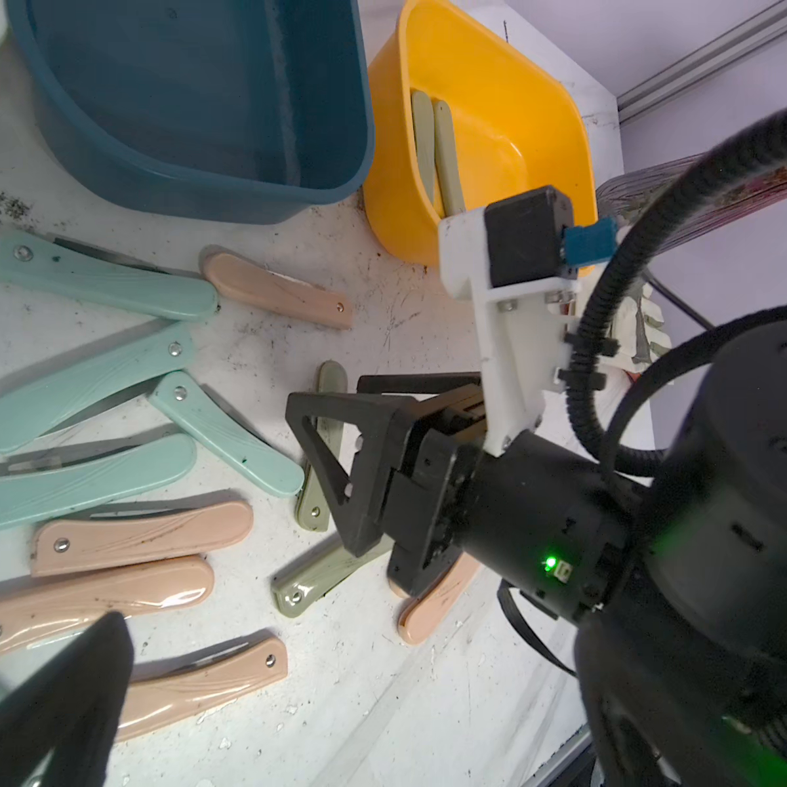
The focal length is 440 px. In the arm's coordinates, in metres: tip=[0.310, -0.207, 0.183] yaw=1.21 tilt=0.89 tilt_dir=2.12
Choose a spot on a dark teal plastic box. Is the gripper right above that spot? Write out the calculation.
Dark teal plastic box: at (205, 113)
Going straight down, the gripper lands at: (169, 549)
Offset right in the picture ≈ 0.003 m
Offset up in the picture ≈ 0.225 m
Picture right, in the arm's axes = (cos(yaw), sin(yaw)) = (cos(1.21), sin(1.21)) = (0.353, 0.936)
Picture up, in the arm's axes = (-sin(yaw), cos(yaw)) = (-0.936, 0.353)
Move = offset right · picture right + offset up · picture up = 0.003 · (0.353, 0.936) + 0.225 · (-0.936, 0.353) = (-0.210, 0.082) m
New position = tip + move = (0.310, -0.207) + (-0.210, 0.082) = (0.100, -0.125) m
Length of the move = √((-0.210)² + 0.082²) = 0.225 m
Lined up (within 0.02 m)? 0.225 ≥ 0.02, so no
